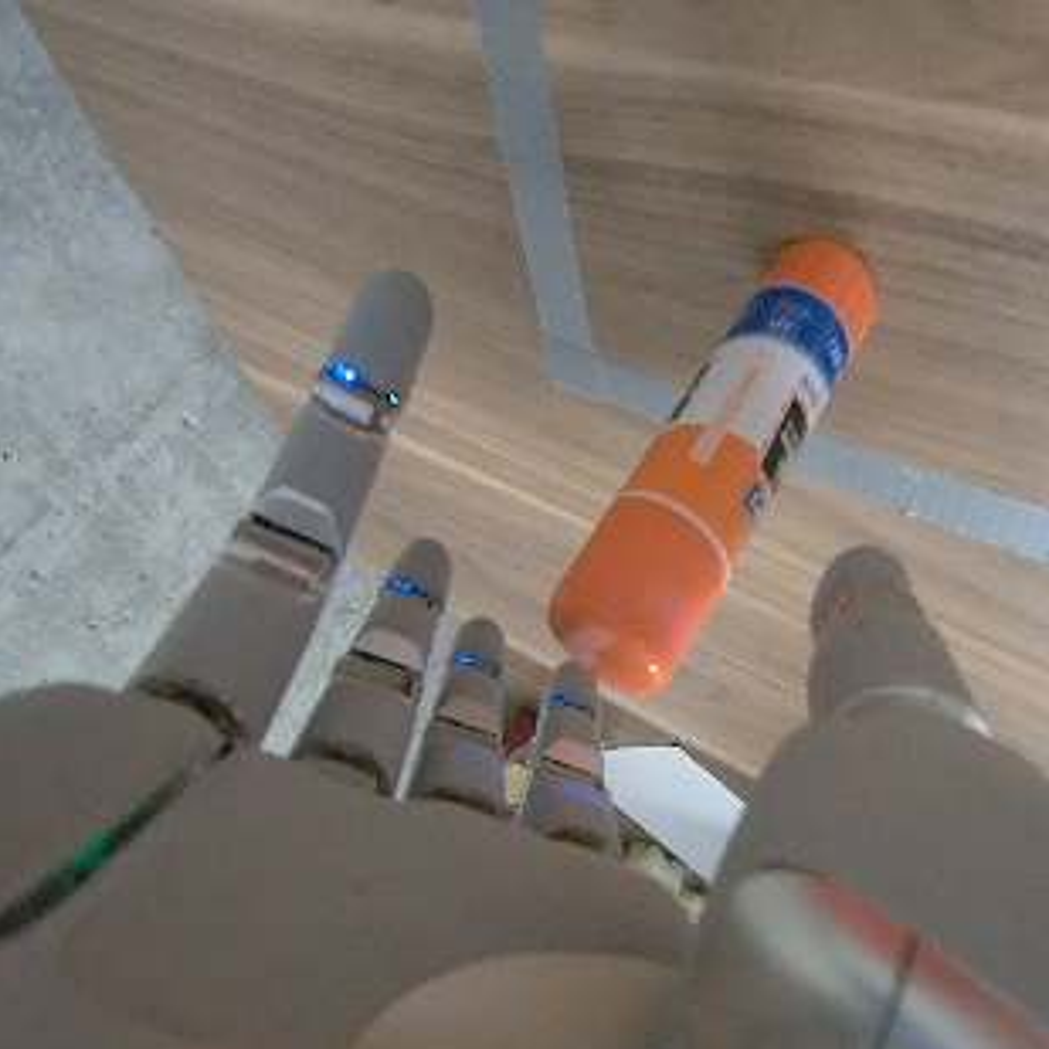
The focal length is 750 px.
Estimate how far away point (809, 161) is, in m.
0.158
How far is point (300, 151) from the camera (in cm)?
24.3
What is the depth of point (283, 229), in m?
0.282
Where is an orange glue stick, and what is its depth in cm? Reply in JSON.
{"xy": [721, 459], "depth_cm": 13.9}
